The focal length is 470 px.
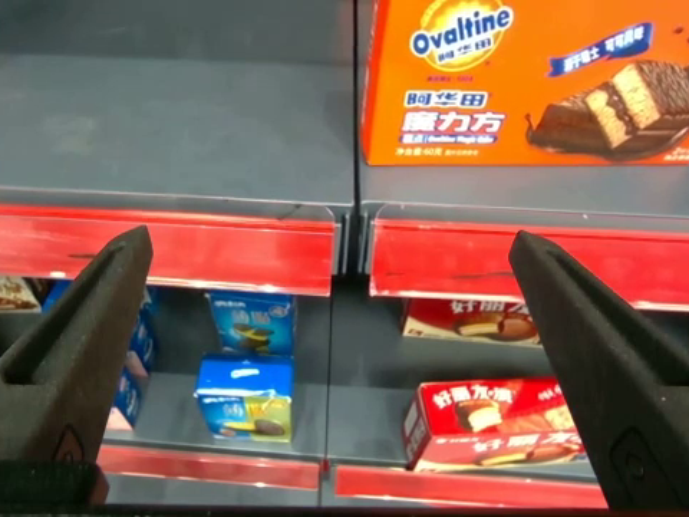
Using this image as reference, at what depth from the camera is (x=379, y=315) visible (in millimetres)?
681

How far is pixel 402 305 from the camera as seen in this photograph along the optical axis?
69.1 cm

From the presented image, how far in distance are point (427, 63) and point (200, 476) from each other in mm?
549

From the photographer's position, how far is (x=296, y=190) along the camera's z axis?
24.1cm

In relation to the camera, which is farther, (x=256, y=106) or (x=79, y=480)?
(x=256, y=106)

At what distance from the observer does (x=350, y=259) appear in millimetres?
246

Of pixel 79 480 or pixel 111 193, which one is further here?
pixel 111 193

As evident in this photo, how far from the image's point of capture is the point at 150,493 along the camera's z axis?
56.1 cm

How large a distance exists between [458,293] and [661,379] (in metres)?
0.16

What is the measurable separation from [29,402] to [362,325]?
2.003 ft

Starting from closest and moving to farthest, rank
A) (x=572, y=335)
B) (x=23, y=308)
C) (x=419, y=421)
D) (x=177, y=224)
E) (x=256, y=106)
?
(x=572, y=335), (x=177, y=224), (x=256, y=106), (x=419, y=421), (x=23, y=308)

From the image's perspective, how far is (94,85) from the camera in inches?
11.62

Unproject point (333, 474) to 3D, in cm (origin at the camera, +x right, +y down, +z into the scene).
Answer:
(-1.4, 26.2, 56.8)

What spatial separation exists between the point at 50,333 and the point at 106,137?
21.8 centimetres

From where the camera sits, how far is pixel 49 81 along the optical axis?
0.975 ft

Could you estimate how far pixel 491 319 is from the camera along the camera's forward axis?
631 mm

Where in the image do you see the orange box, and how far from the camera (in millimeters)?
[533,79], 220 millimeters

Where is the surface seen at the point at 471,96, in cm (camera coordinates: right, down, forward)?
(5.9, -7.6, 22.5)
